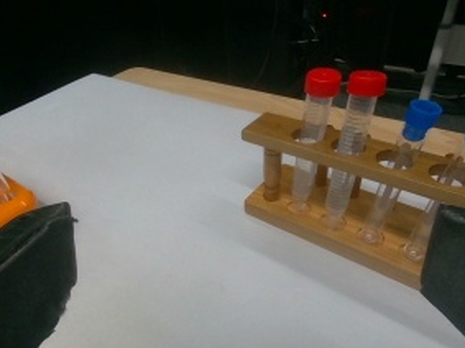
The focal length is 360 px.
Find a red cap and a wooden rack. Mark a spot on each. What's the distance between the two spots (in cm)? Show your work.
Red cap: at (321, 84), depth ≈ 21.4 cm
Wooden rack: at (271, 132), depth ≈ 26.1 cm
Offset in the image plane ≈ 3.0 cm
Depth offset = 26.1 − 21.4 = 4.7 cm
Straight-line distance = √(offset in the image plane² + depth offset²) = √(3.0² + 4.7²) = 5.6 cm
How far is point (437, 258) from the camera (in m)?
0.08
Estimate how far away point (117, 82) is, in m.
0.60
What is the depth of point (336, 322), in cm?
23.2
